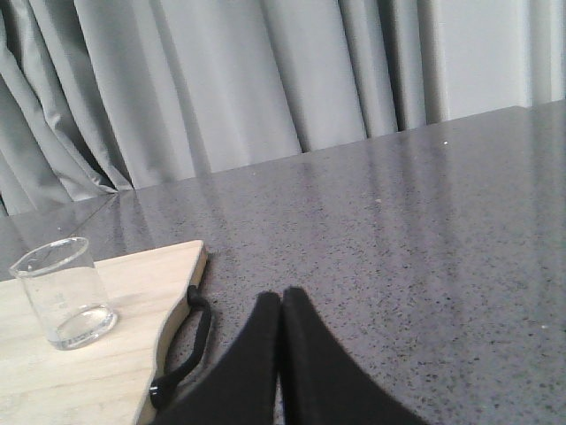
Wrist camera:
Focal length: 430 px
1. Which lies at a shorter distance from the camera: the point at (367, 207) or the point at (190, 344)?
the point at (190, 344)
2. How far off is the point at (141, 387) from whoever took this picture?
about 23.4 centimetres
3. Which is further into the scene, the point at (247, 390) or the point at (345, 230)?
the point at (345, 230)
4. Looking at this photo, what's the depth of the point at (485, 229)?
about 34.6 centimetres
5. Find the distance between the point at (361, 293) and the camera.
about 30.1 centimetres
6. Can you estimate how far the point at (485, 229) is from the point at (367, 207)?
about 12.3 centimetres
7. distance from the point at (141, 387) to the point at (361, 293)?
about 15.0 centimetres
